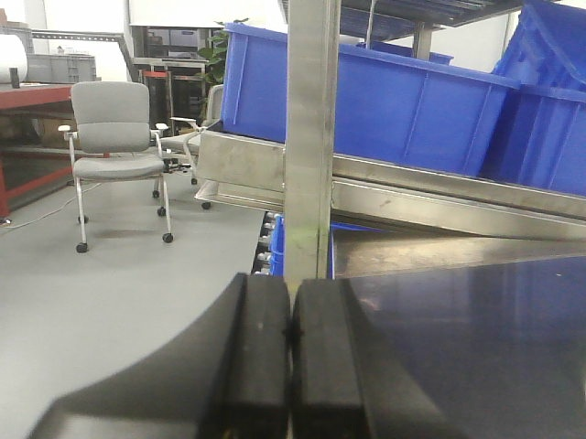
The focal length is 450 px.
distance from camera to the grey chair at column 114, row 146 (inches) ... 109.2
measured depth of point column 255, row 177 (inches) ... 25.8
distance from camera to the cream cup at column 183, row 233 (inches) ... No cream cup visible.
